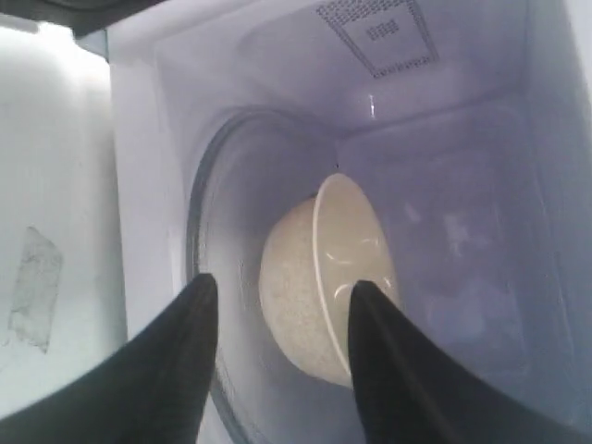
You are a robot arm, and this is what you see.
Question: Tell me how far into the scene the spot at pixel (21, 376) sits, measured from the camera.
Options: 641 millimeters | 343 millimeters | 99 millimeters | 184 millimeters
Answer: 184 millimeters

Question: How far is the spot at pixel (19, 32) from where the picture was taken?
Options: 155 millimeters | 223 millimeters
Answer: 223 millimeters

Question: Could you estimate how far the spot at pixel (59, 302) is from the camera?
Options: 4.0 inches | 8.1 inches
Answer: 8.1 inches

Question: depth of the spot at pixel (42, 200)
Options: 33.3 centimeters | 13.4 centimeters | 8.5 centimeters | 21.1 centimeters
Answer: 21.1 centimeters

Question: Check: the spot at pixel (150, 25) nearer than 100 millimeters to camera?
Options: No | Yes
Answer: No

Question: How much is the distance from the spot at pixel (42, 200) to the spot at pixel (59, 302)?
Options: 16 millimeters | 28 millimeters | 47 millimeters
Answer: 47 millimeters

